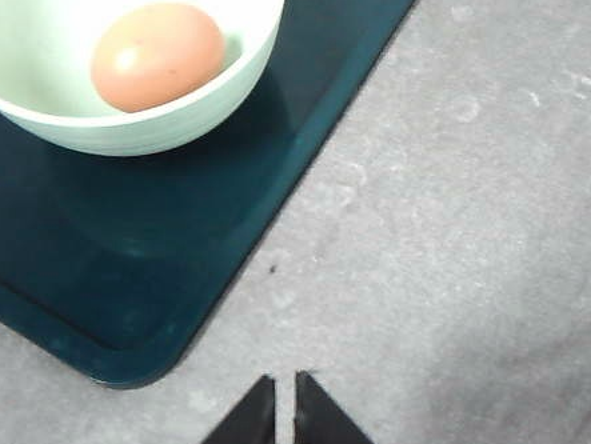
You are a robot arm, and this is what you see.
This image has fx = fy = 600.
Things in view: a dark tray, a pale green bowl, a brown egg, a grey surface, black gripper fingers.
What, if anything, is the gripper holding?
Nothing
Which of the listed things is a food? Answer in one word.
Egg
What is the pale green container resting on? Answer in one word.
Tray
depth of the tray near x=114, y=292
[millimetres]
I'd say 242 millimetres.
